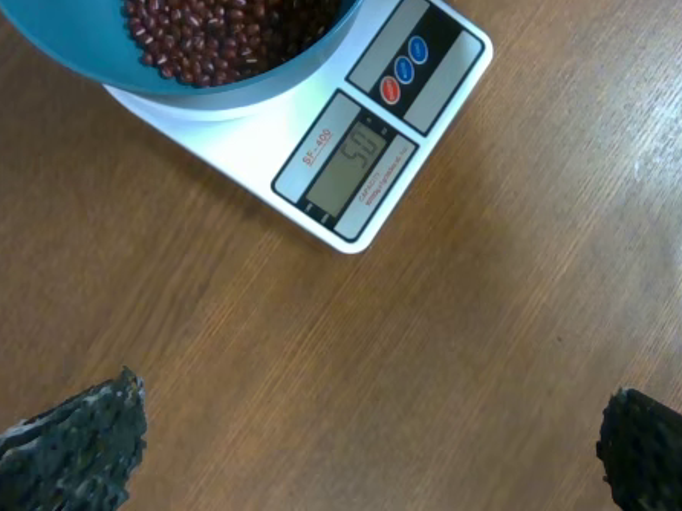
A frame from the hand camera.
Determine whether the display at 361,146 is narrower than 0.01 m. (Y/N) N
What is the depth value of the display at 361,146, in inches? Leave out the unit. 10.9
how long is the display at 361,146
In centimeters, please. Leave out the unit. 5.1
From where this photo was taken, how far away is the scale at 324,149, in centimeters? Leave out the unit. 27.4
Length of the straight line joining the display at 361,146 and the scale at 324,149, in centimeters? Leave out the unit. 2.0
